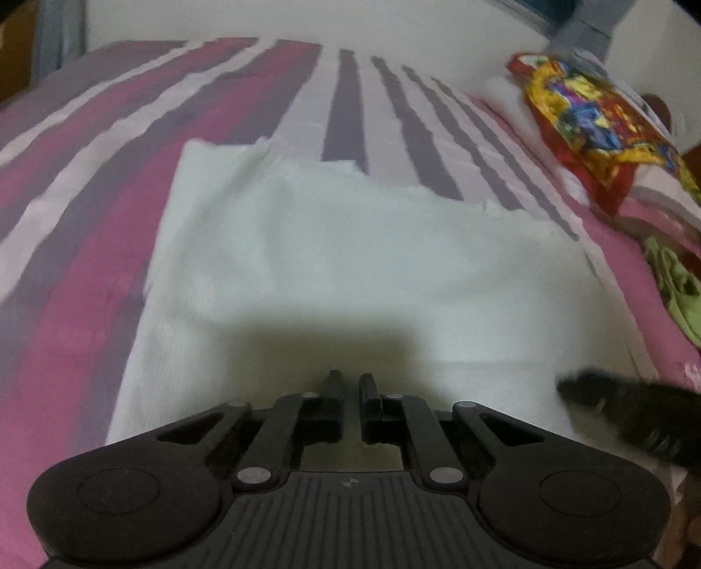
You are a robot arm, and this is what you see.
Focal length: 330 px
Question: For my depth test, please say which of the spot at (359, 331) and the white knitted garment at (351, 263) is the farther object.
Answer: the white knitted garment at (351, 263)

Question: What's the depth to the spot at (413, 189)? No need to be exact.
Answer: around 30 centimeters

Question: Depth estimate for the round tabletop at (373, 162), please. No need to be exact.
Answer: can't see any round tabletop

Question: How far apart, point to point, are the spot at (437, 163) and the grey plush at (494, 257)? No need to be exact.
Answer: not in view

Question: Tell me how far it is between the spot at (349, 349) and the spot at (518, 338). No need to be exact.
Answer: around 13 centimeters

